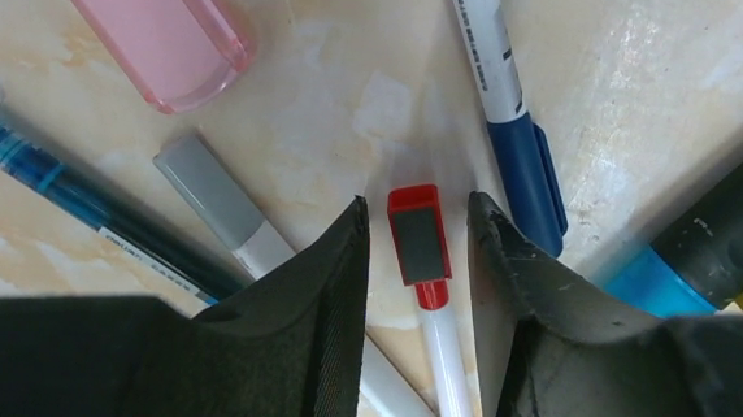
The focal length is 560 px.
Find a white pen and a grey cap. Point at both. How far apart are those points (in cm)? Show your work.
White pen: at (517, 139), depth ≈ 13.5 cm
Grey cap: at (185, 160), depth ≈ 13.8 cm
Offset in the image plane ≈ 8.2 cm
Depth offset = 13.8 - 13.5 = 0.3 cm
Total distance = sqrt(offset in the image plane^2 + depth offset^2) = sqrt(8.2^2 + 0.3^2) = 8.2 cm
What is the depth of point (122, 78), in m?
0.139
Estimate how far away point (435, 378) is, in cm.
16.9
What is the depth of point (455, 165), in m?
0.149
